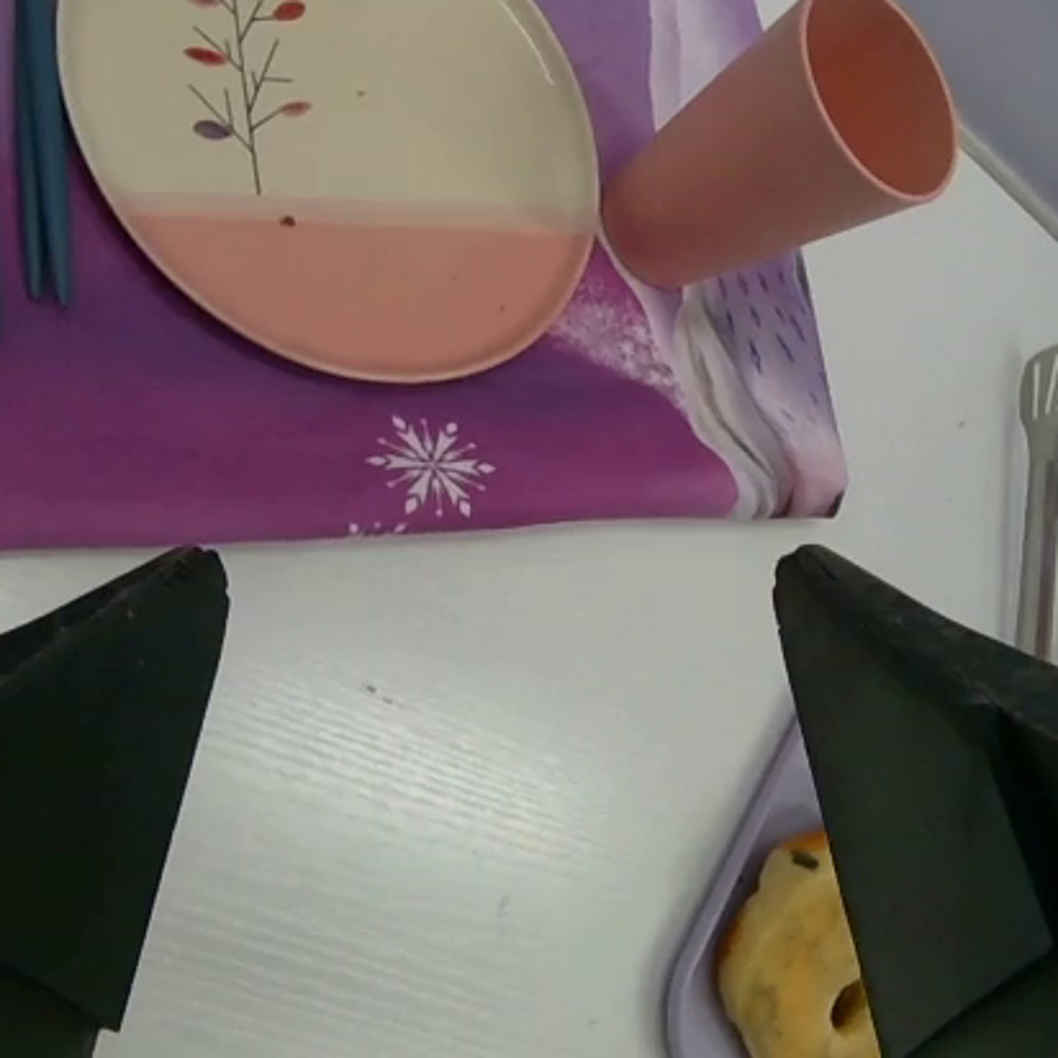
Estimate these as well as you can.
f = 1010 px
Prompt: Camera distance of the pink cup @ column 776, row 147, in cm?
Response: 35.0 centimeters

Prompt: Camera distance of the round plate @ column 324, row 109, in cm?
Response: 36.1 centimeters

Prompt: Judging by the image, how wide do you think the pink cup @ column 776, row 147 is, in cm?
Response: 7.5 centimeters

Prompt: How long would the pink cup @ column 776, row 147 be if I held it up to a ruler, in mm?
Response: 139 millimeters

